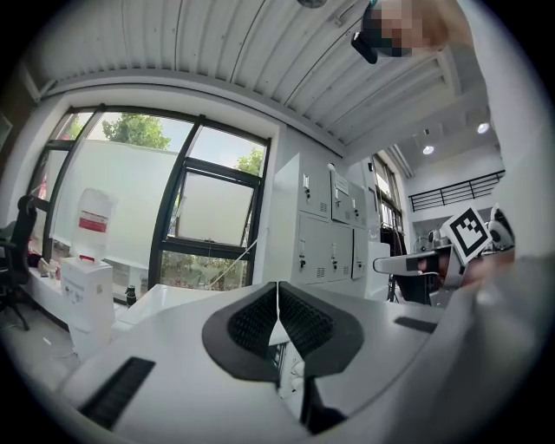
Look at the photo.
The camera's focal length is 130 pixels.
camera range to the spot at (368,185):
92.5 in.
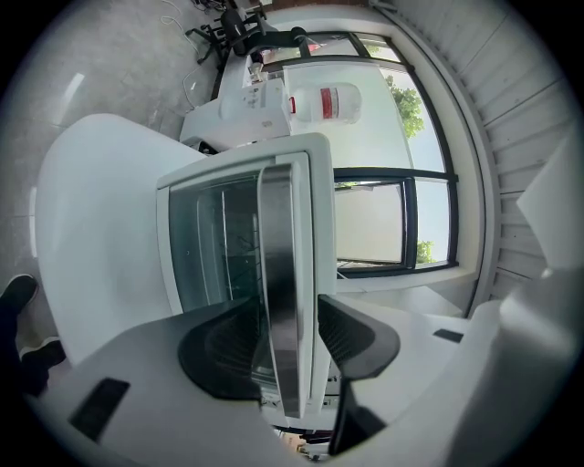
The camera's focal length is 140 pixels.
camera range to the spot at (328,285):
4.8 in.
